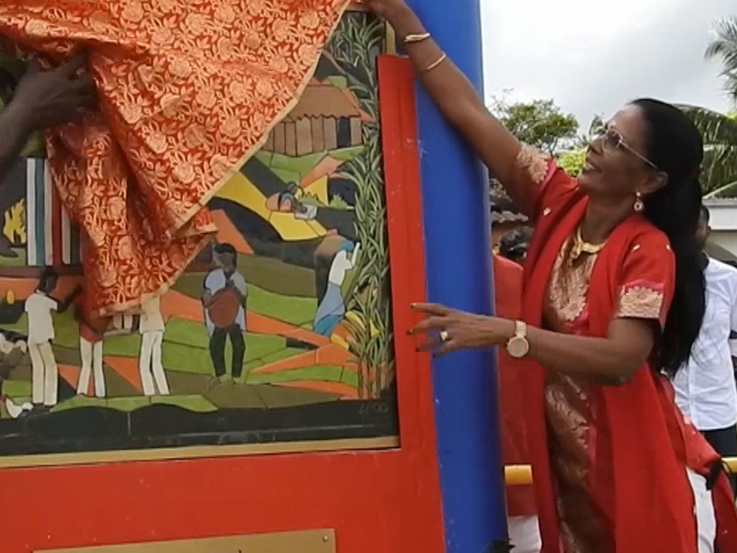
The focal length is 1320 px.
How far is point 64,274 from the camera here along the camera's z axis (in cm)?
299

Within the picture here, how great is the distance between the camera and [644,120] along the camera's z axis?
325 cm

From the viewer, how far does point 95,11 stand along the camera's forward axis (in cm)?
292

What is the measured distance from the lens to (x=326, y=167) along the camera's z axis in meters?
3.27

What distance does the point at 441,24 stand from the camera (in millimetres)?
3380

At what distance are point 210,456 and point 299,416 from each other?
25 centimetres

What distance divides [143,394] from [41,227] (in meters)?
0.45

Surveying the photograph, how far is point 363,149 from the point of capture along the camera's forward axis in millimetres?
3315

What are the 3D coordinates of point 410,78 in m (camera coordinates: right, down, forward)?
(0.11, -0.50, 3.37)

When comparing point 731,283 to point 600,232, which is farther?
point 731,283

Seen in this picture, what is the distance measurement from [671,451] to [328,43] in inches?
51.1

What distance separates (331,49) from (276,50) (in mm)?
175

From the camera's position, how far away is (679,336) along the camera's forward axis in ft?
10.8

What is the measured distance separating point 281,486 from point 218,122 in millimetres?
869

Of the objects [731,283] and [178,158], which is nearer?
[178,158]

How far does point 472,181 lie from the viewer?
3427 mm

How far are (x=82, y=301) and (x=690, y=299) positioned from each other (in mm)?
1470

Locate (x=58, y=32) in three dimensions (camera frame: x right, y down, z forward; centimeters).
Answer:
(-68, -54, 287)

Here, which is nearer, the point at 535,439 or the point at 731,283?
the point at 535,439

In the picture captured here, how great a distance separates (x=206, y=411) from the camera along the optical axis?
3.09m

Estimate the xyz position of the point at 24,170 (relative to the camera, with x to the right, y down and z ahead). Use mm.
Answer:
(-779, -240, 2956)
